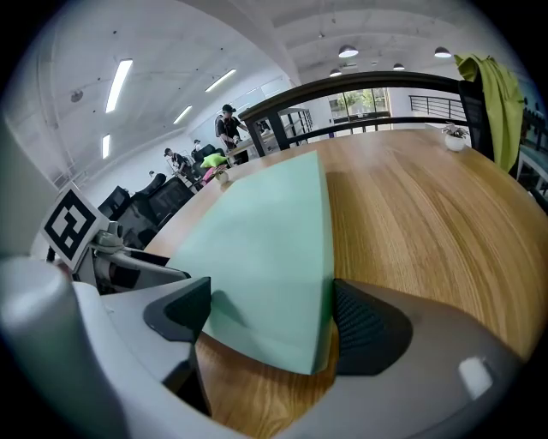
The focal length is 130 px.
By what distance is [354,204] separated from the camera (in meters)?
0.175

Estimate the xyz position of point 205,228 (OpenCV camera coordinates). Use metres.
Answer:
(-0.088, 0.015, 0.157)

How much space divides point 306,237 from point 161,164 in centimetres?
614.2

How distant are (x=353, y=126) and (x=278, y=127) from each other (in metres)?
0.375

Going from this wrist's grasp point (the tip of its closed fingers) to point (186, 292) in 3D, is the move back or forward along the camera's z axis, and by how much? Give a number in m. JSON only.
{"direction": "back", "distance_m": 0.050}

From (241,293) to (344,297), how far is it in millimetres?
70

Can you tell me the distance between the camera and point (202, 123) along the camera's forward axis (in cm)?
424.2

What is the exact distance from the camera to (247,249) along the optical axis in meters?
0.111

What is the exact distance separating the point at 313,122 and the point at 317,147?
6.658 meters

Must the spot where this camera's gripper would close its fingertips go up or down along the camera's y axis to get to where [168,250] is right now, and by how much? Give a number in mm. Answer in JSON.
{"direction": "down", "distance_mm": 37}

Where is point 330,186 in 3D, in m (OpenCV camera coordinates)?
(0.110, -0.058, 0.232)

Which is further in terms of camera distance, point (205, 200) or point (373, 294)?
point (205, 200)

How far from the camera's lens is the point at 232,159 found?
1921 millimetres

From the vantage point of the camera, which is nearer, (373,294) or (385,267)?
(373,294)

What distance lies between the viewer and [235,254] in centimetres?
11.2

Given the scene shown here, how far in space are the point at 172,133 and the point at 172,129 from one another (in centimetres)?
19.5

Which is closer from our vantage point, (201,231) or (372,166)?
(201,231)

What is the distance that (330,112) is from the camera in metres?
4.773

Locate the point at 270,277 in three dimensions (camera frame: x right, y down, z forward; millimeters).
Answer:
(-2, 44, 88)

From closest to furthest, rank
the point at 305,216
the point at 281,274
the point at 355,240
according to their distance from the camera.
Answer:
the point at 281,274, the point at 305,216, the point at 355,240

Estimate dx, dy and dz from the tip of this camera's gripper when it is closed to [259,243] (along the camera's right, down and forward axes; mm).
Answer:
(-6, -30, 5)

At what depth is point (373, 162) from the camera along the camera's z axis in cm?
23.7

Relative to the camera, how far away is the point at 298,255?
0.092 meters

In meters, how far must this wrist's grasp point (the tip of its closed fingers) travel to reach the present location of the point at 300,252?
0.040

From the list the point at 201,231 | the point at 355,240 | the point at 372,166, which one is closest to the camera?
the point at 355,240

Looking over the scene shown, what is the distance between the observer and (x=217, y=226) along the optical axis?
149mm

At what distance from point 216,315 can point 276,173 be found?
185 mm
